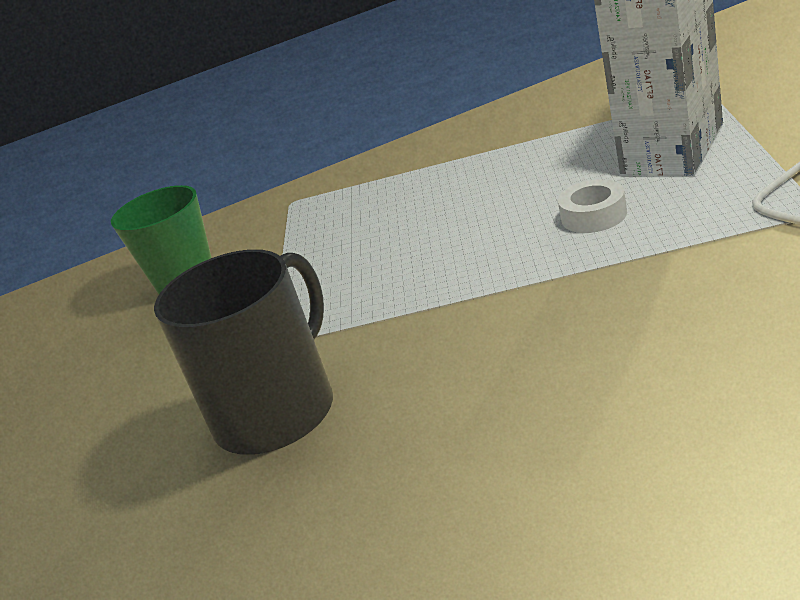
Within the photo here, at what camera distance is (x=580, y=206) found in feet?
2.45

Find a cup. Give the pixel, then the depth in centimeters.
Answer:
[166, 237], 79.4 centimeters

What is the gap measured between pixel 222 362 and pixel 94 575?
0.14 metres

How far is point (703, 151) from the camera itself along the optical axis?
79.5 centimetres

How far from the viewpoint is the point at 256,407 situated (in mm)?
603

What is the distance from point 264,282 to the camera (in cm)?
64.8

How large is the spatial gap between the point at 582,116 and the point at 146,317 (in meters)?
0.46

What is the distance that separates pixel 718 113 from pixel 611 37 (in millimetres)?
145

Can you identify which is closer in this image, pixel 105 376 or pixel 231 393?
pixel 231 393

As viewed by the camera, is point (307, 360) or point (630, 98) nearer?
point (307, 360)

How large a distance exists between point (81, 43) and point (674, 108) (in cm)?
339.7

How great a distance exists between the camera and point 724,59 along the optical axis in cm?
96.5

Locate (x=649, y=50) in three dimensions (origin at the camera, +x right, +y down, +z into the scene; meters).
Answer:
(0.191, -0.191, 0.734)

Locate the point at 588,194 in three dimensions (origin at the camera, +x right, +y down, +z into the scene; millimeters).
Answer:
(152, -85, 774)

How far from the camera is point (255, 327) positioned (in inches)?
22.79

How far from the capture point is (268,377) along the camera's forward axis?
1.955 feet

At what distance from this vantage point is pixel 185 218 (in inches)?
31.44

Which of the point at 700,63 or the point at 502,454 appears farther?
the point at 700,63
